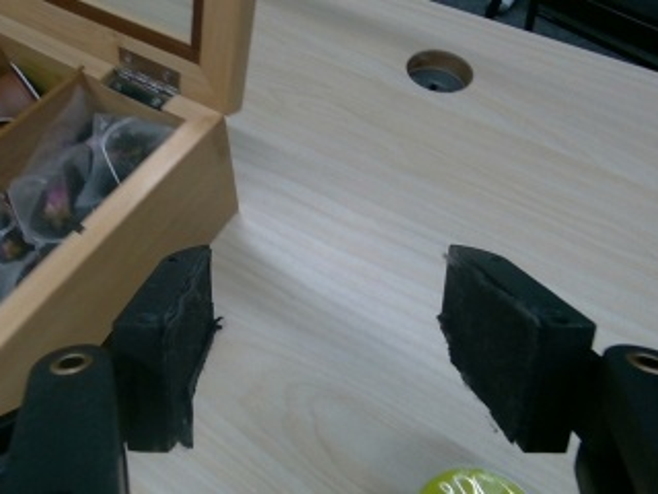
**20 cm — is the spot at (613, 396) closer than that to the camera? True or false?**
true

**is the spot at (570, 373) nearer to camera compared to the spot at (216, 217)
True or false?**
true

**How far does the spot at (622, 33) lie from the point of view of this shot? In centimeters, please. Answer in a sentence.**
The z-distance from the camera to the spot at (622, 33) is 83.2 cm.

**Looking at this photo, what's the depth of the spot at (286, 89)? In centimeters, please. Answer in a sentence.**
In this image, the depth of the spot at (286, 89) is roughly 32.2 cm.

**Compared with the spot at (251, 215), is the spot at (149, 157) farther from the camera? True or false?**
false

